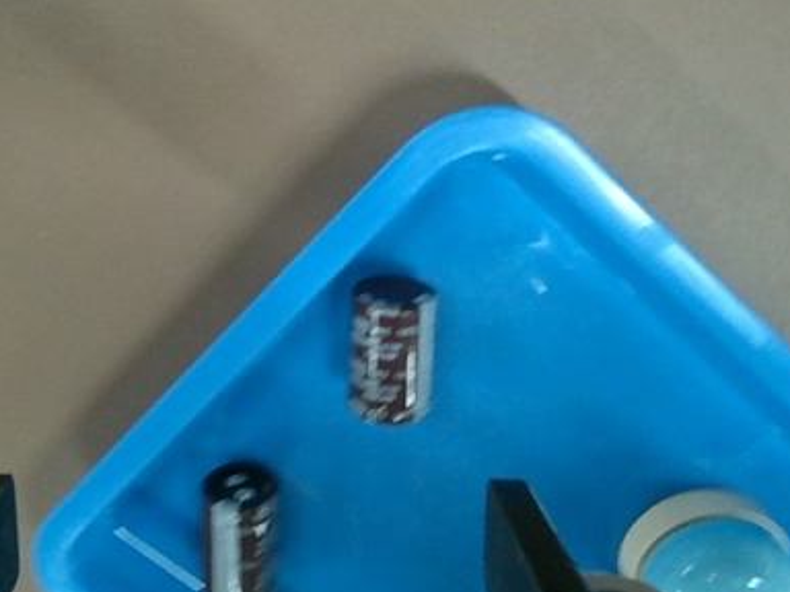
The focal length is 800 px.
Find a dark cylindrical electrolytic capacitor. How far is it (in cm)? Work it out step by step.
Position in the image: (241, 488)
Edge pixels: (206, 548), (274, 548)
Apparent size = 274 − 206 = 68 px
Physical size ≈ 2.6 cm
Distance = focal length × physical size ÷ apparent size = 800 × 2.6 ÷ 68 = 30.6 cm
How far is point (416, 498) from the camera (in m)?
0.325
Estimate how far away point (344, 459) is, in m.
0.320
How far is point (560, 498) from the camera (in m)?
0.324
